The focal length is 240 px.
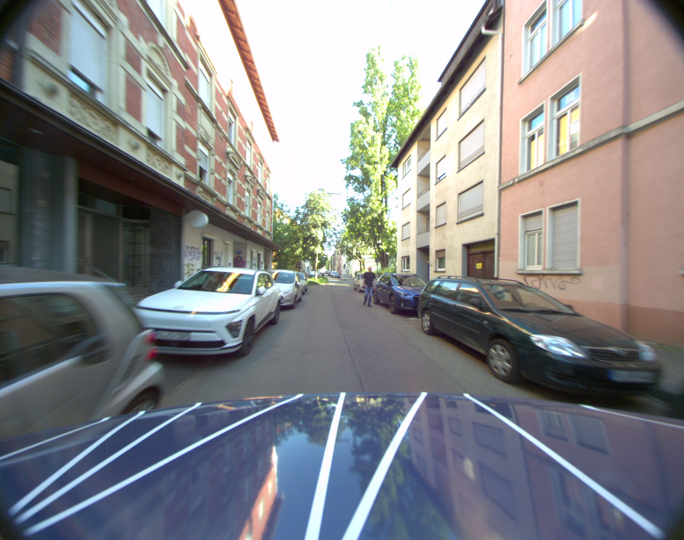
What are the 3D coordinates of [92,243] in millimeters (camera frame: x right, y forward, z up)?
(-7022, 6727, 818)

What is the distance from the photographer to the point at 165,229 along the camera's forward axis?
7609mm

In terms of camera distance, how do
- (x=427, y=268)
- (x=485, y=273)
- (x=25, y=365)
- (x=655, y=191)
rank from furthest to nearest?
(x=427, y=268), (x=485, y=273), (x=655, y=191), (x=25, y=365)

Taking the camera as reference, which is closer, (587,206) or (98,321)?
(98,321)

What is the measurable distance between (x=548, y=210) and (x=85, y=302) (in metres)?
10.1

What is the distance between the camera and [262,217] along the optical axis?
19.4 metres

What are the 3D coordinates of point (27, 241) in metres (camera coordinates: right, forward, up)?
(-5.24, 3.98, 0.52)

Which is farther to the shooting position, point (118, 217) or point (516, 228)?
point (516, 228)

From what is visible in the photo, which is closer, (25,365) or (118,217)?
(25,365)

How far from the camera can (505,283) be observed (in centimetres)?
904

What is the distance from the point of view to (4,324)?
1.26 m

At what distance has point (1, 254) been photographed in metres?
3.97

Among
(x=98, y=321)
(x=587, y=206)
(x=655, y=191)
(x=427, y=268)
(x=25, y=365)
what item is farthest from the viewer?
(x=427, y=268)

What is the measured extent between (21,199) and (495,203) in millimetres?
13070

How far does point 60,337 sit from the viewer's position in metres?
1.49

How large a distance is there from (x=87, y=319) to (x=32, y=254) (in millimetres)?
4180

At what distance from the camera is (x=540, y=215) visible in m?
7.62

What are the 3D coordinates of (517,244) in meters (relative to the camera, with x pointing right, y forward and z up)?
(6.14, 8.48, 0.99)

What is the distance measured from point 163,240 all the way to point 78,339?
7.32m

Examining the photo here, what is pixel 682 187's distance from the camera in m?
4.68

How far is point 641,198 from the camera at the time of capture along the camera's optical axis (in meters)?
5.30

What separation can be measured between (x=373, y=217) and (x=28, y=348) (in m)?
34.4

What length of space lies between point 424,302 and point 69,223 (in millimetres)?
7515
